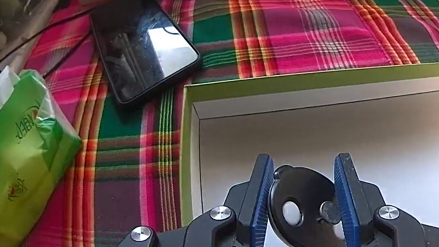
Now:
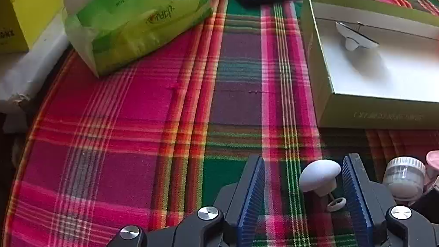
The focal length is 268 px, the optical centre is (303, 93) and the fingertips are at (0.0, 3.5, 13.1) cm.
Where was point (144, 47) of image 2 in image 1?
[23, 229]
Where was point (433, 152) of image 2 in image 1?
out of view
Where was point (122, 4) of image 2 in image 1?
out of view
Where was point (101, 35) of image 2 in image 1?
out of view
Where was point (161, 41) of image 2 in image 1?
[35, 214]
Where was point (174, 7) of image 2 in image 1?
[23, 179]
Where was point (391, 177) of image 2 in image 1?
out of view
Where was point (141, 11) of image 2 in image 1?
[1, 186]
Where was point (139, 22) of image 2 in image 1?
[3, 204]
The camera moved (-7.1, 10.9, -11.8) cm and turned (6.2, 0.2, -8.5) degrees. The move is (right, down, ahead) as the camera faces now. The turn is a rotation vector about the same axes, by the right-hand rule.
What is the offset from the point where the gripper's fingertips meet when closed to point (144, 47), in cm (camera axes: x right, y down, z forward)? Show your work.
In image 1: (23, 229)
Lens distortion: too large to triangulate
Depth ≈ 19.3 cm
Right of the camera ≈ -13.3 cm
Down from the camera ≈ -3.8 cm
From the fingertips = (right, down, depth) - fingertips = (-13.3, -3.8, 19.3) - (0.0, 3.5, 13.1) = (-13.3, -7.3, 6.2) cm
Would the fingertips close on that exact spot? no
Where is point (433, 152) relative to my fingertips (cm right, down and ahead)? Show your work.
In image 1: out of view, so can't triangulate
Depth ≈ 16.9 cm
Right of the camera ≈ 9.2 cm
Down from the camera ≈ 4.1 cm
From the fingertips = (right, down, depth) - fingertips = (9.2, 4.1, 16.9) - (0.0, 3.5, 13.1) = (9.2, 0.6, 3.8) cm
Would the fingertips close on that exact spot? no
